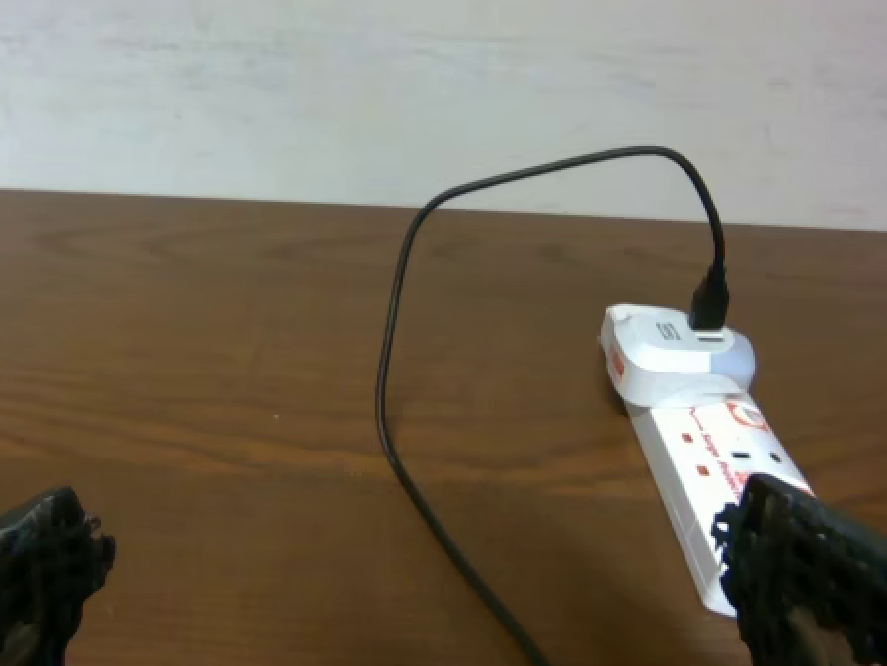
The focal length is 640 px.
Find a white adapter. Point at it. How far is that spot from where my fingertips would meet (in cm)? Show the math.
Where the fingertips would meet: at (395, 544), depth ≈ 9.5 cm
White adapter: at (682, 370), depth ≈ 32.4 cm
Forward = object depth − fingertip depth = 32.4 − 9.5 = 22.9 cm
Right of the fingertips ≈ 14.5 cm
Down from the fingertips ≈ -0.4 cm
Distance = √(forward² + right² + down²) = √(22.9² + 14.5² + (-0.4)²) = 27.1 cm
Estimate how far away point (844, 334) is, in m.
0.45
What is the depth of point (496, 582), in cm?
27.0
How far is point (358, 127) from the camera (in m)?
0.59
